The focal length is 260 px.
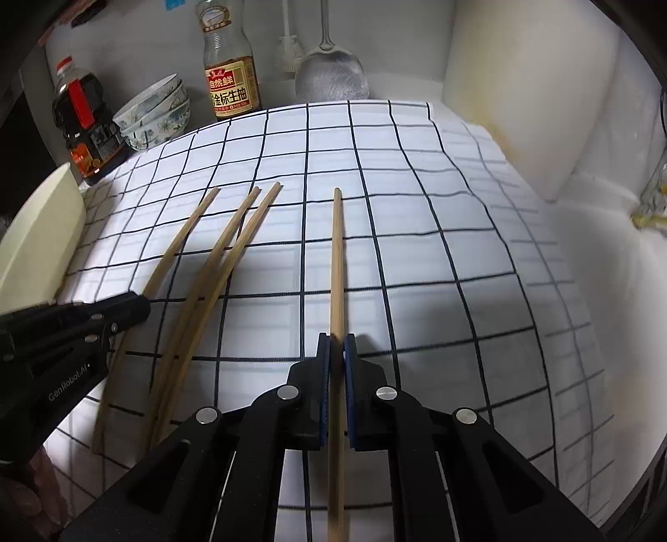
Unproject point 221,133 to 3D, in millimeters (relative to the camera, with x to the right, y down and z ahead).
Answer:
(-130, -175, 240)

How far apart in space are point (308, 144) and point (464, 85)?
0.262m

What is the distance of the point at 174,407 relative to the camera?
111 mm

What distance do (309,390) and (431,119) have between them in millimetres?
299

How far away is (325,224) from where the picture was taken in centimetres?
17.4

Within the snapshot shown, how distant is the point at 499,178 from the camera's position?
20.8 cm

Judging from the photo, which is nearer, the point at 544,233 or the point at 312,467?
the point at 312,467

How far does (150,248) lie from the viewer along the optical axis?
17.3 centimetres

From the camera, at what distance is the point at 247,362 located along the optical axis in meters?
0.126

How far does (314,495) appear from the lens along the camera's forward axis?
89 millimetres

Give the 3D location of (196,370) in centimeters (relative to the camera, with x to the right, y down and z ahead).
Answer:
(-7.7, 4.8, 12.3)

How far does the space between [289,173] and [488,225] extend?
0.169 metres

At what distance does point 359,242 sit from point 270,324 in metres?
0.076

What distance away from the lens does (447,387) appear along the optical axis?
114mm

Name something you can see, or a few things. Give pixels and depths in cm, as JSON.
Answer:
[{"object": "white panel", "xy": [520, 104], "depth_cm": 17.1}]

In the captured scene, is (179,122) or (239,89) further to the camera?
(179,122)

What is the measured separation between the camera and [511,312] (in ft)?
0.428

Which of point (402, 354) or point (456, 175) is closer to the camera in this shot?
point (402, 354)
